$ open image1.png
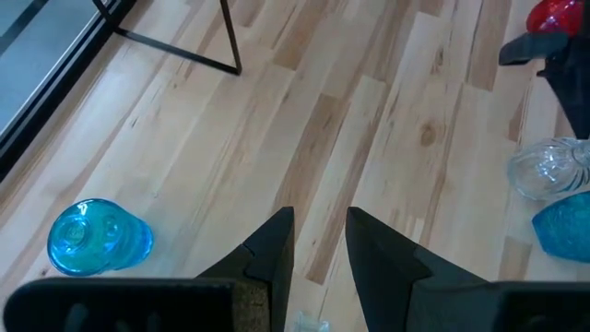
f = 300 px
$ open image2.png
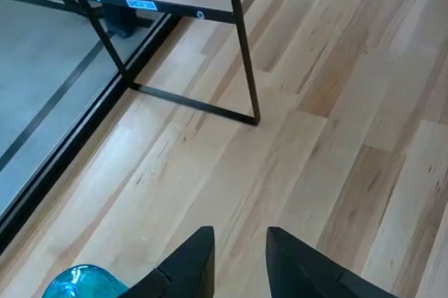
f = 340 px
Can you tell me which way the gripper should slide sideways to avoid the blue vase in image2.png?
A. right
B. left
A
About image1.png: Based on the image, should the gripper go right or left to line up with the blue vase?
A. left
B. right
B
